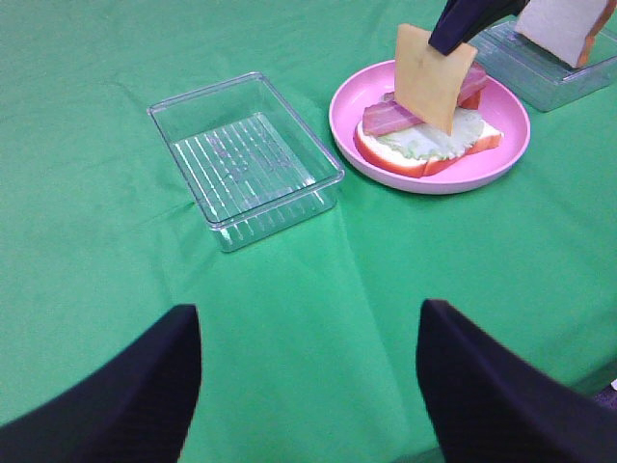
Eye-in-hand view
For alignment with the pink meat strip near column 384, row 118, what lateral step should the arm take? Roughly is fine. Right 9 cm
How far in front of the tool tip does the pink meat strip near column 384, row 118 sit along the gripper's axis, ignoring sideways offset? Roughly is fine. 40 cm
